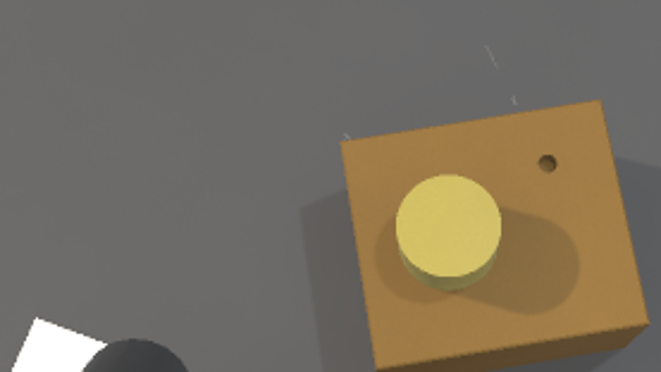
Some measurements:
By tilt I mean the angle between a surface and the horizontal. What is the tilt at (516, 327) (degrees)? 0°
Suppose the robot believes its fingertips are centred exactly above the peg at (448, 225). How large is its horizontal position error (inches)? 2 in
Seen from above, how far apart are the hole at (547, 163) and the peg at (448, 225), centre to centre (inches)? 1 in
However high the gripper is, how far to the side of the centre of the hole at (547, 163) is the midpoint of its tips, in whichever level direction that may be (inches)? 3 in
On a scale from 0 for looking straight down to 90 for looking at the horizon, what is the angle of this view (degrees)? 18°
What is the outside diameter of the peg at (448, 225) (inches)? 1 in
